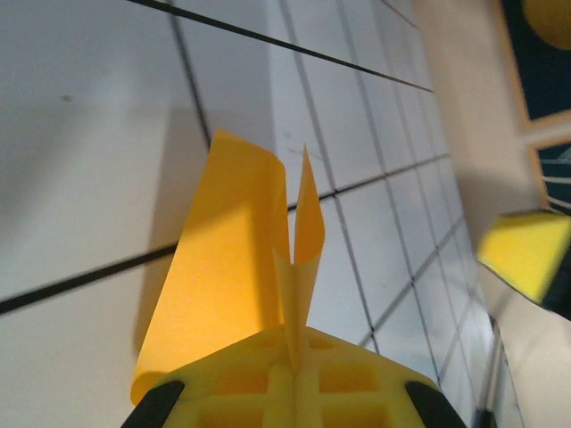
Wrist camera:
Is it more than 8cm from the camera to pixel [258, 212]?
Yes.
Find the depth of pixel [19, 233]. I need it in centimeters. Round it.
10cm.
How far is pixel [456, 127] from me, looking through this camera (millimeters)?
583mm.
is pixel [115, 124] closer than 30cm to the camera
Yes.
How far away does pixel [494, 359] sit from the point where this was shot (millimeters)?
541mm.
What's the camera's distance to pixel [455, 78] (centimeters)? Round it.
57cm.
